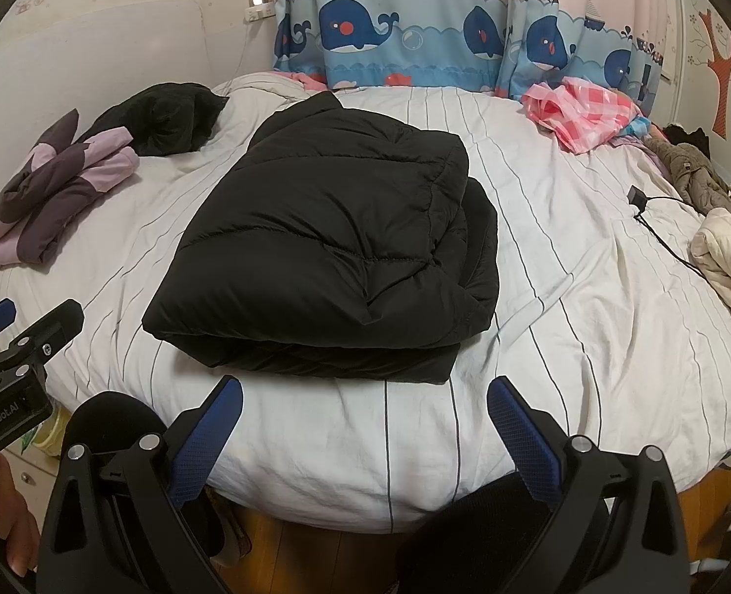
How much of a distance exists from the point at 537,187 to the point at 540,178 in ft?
0.138

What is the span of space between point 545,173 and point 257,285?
59.8cm

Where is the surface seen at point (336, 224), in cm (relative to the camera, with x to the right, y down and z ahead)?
(-2.1, -5.2, 21.5)

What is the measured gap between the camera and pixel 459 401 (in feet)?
0.771

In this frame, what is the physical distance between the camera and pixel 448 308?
221 millimetres

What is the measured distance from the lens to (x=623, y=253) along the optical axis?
318 millimetres

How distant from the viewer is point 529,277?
0.330 metres

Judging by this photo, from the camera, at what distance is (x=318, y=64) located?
942mm

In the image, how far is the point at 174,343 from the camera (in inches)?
8.76

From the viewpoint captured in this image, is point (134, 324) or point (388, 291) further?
point (134, 324)

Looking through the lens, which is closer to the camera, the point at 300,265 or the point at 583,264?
the point at 300,265

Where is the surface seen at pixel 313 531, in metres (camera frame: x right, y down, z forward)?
(-0.112, 0.510, 0.512)

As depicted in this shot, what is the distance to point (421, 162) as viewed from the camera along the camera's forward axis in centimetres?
26.3

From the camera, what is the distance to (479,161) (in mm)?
550

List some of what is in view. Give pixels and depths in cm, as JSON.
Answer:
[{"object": "folded black coat", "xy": [330, 249], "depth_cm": 21.1}]

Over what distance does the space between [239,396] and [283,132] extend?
320 millimetres

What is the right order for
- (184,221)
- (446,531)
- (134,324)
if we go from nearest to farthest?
(446,531) → (134,324) → (184,221)
